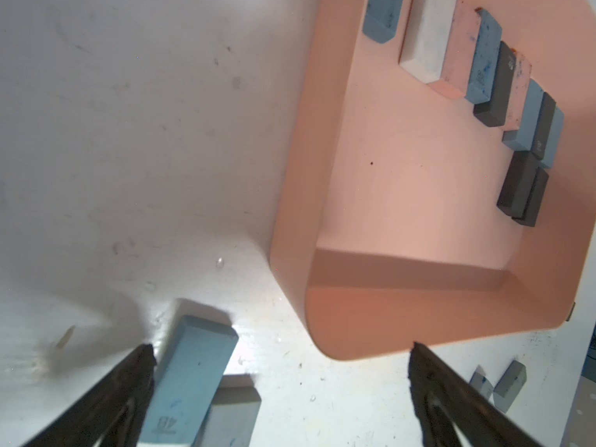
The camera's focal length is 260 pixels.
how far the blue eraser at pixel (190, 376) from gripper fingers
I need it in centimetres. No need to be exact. Right now, the blue eraser at pixel (190, 376) is 4 cm from the gripper tips.
